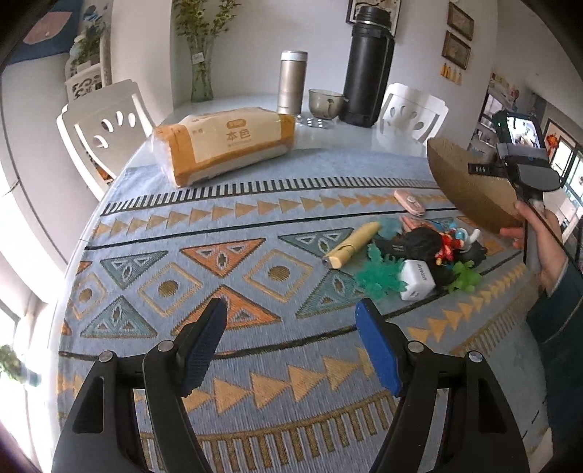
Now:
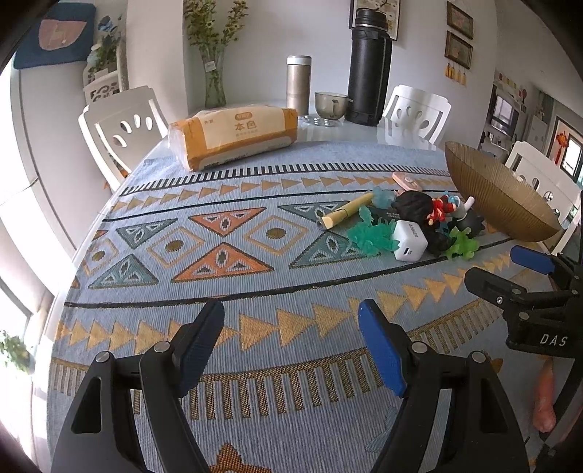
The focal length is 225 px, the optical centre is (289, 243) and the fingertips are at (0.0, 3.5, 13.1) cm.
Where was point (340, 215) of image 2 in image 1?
[347, 254]
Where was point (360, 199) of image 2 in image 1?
[366, 231]
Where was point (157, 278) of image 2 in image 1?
[155, 329]
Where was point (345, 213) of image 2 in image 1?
[352, 250]
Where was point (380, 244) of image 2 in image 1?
[386, 284]
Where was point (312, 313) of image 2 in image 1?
[323, 366]
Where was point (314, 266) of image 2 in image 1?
[322, 314]
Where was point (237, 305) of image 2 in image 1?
[246, 362]
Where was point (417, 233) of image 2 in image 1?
[425, 275]
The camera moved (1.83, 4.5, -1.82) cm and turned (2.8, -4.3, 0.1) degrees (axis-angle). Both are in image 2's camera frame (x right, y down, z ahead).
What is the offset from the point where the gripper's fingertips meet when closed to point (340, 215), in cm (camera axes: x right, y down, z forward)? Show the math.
Match in image 1: (347, 254)
Lens distortion: small
Without the rotation = (347, 254) rotated by (-2.8, 4.3, -0.1) degrees = (366, 265)
Parallax in y = 265 - 215 = 50 px
Pixels from centre = 265 - 243 = 22 px
Depth = (focal length * move down - pixels from centre * move ahead) / parallax = (225 * 4.5 - 22 * (-1.82)) / 50 = (1012.5 - (-40.04)) / 50 = 1052.54 / 50 = 21.1 cm
Right of the camera = (x - centre x) * depth / focal length = (340 - 289) * 21.1 / 225 = 4.8 cm
Down from the camera = (y - centre y) * depth / focal length = (215 - 243) * 21.1 / 225 = -2.6 cm
From the fingertips = (right, down, depth) - fingertips = (4.8, -2.6, 21.1) - (0.0, 3.5, 13.1) = (4.8, -6.1, 8.0) cm
Between the fingers? no
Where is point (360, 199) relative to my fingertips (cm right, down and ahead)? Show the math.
Match in image 1: (366, 231)
Lens distortion: small
Without the rotation = (366, 231) rotated by (-2.8, 4.3, -0.1) degrees = (385, 242)
Parallax in y = 242 - 199 = 43 px
Pixels from centre = 242 - 243 = -1 px
Depth = (focal length * move down - pixels from centre * move ahead) / parallax = (225 * 4.5 - (-1) * (-1.82)) / 43 = (1012.5 - 1.82) / 43 = 1010.68 / 43 = 23.5 cm
Right of the camera ~ 7.9 cm
Down from the camera ~ -4.7 cm
From the fingertips = (right, down, depth) - fingertips = (7.9, -4.7, 23.5) - (0.0, 3.5, 13.1) = (7.9, -8.2, 10.4) cm
Between the fingers? no
